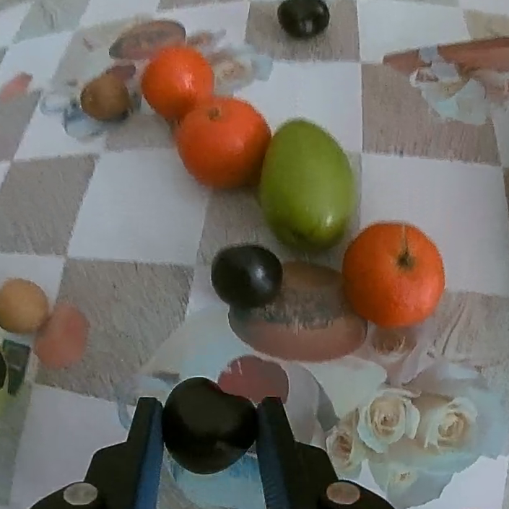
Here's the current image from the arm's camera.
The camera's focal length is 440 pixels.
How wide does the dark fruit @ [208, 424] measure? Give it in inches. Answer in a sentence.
The width across the dark fruit @ [208, 424] works out to 1.0 in.
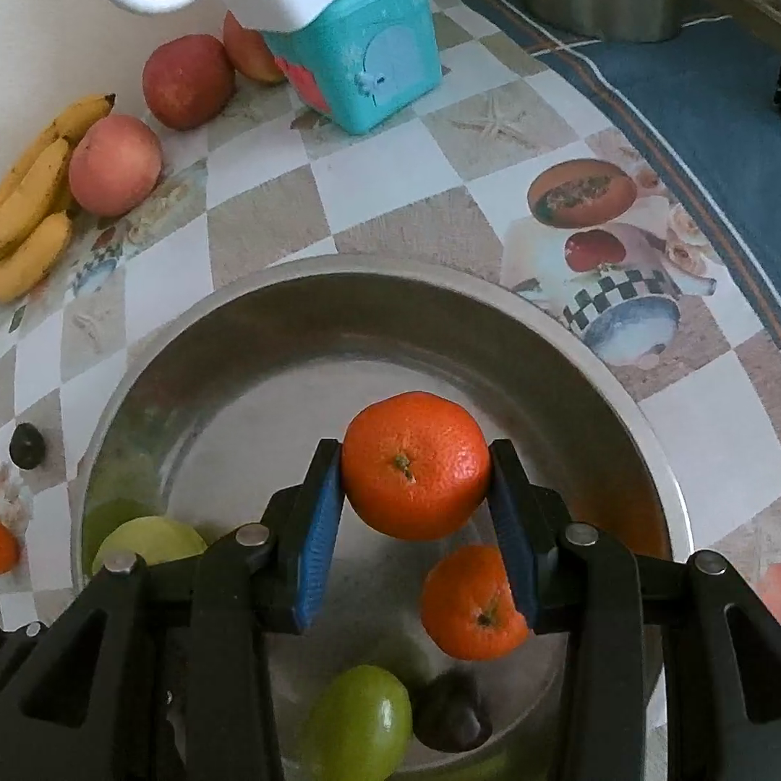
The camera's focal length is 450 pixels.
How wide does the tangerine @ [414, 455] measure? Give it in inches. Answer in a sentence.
The width across the tangerine @ [414, 455] works out to 1.5 in.
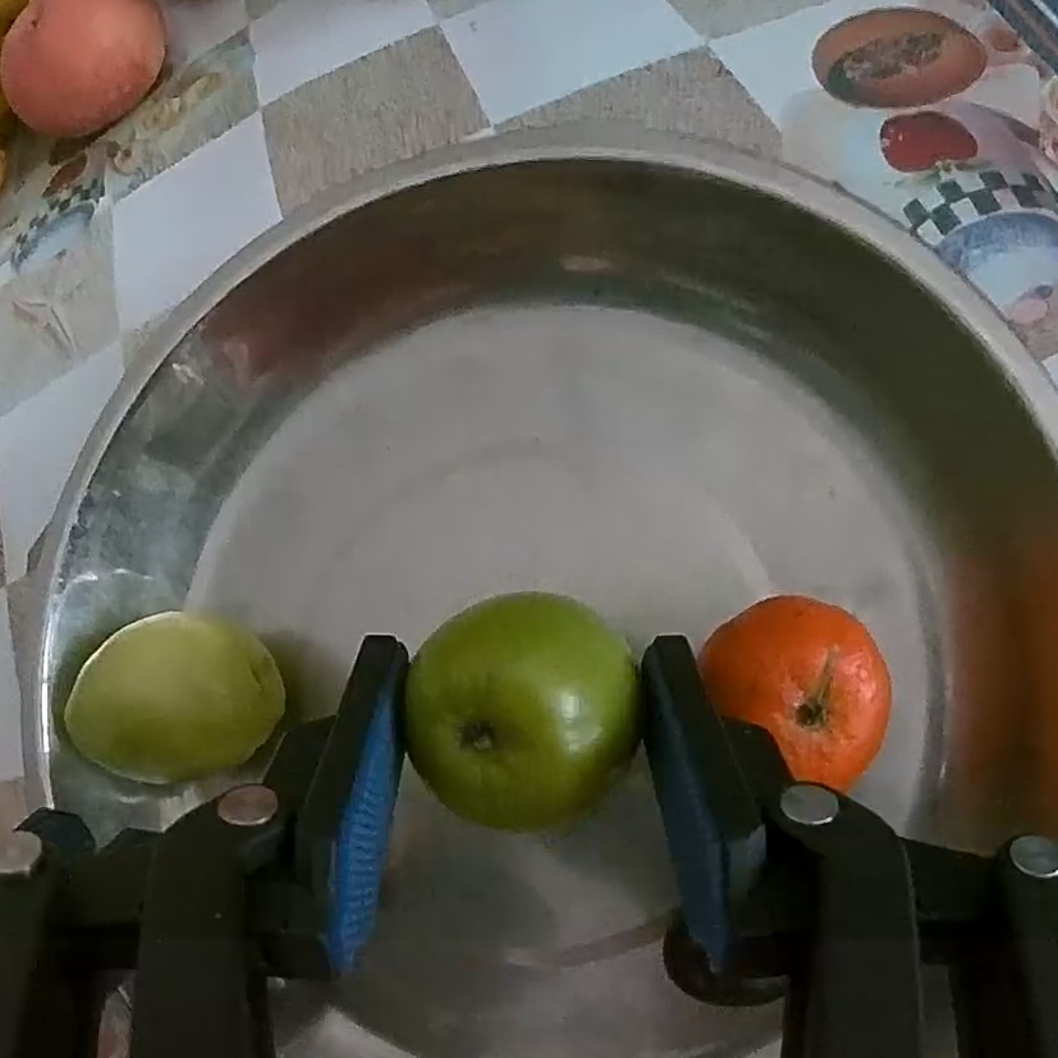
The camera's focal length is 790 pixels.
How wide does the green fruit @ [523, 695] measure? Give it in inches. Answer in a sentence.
The width across the green fruit @ [523, 695] works out to 1.3 in.
